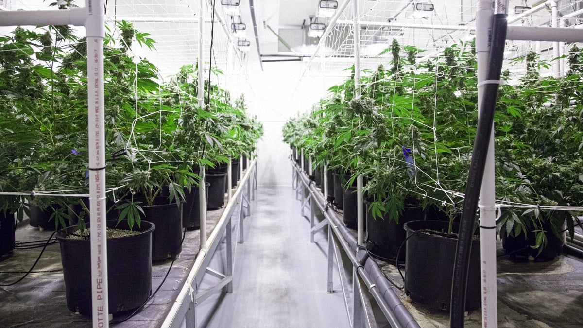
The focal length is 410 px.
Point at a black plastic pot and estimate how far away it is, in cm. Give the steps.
Position in the image: (118, 269)
Edges: (64, 280), (151, 259)
Size in the image = sqrt((151 - 64)**2 + (280 - 259)**2) = 89 px
Actual size ~ 32.5 cm
Depth = focal length * actual size / size in the image = 410 * 32.5 / 89 = 149.7 cm
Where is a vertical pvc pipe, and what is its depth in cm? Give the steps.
Position in the image: (202, 207)
Edges: (201, 165), (203, 248)
Size in the image = sqrt((203 - 201)**2 + (248 - 165)**2) = 83 px
Actual size ~ 42.2 cm
Depth = focal length * actual size / size in the image = 410 * 42.2 / 83 = 208.5 cm
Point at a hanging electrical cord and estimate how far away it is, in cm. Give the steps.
Position in the image: (477, 171)
Edges: (452, 325), (503, 13)
Size in the image = sqrt((503 - 452)**2 + (325 - 13)**2) = 316 px
Actual size ~ 80.1 cm
Depth = focal length * actual size / size in the image = 410 * 80.1 / 316 = 103.9 cm
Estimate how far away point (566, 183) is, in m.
1.686
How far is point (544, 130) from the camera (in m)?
1.869
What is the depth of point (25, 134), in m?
1.550
